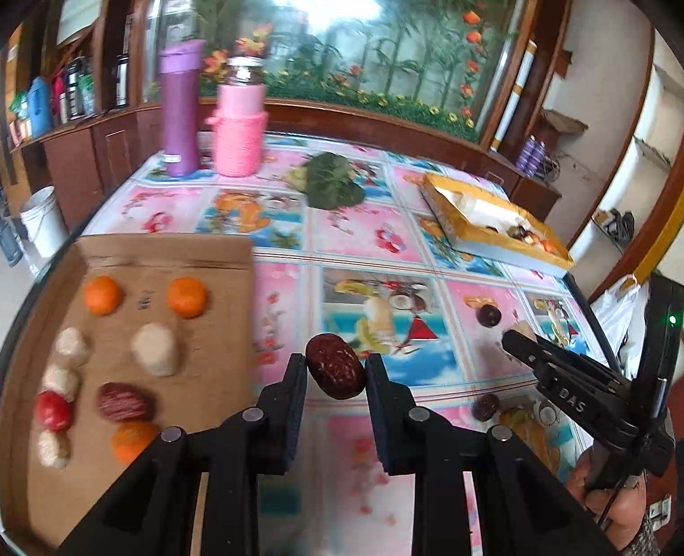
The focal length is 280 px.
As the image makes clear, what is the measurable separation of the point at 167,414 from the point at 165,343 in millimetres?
50

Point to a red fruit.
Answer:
[53,411]

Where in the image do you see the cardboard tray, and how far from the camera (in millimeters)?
(113, 346), 159 millimeters

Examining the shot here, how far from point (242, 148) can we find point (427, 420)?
0.40 metres

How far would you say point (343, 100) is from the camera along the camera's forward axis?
107.8 cm

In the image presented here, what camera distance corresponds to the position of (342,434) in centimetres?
16.8

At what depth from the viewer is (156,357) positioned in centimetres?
14.2

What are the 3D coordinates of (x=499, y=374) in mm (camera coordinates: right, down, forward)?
(158, 94, 230)

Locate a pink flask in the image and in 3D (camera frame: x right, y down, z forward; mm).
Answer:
(241, 118), at (-137, -223, 317)

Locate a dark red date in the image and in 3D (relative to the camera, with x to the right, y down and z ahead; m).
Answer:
(334, 371), at (-0.003, 0.041, 0.116)

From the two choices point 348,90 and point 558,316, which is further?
point 348,90

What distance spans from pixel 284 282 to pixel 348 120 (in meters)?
1.10

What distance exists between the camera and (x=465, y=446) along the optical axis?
62 mm

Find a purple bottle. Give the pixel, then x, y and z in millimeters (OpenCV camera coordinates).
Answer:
(180, 107), at (-231, -251, 290)

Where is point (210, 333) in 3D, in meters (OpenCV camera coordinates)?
(-0.102, 0.043, 0.195)

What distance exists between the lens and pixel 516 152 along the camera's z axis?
4.106 ft

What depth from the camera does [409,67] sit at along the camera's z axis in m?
1.01

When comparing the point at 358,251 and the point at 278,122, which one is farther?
the point at 278,122

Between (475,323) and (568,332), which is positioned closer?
(475,323)

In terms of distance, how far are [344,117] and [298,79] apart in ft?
0.96

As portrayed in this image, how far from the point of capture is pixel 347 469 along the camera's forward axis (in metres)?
0.15

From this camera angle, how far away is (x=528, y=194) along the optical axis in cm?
125.2
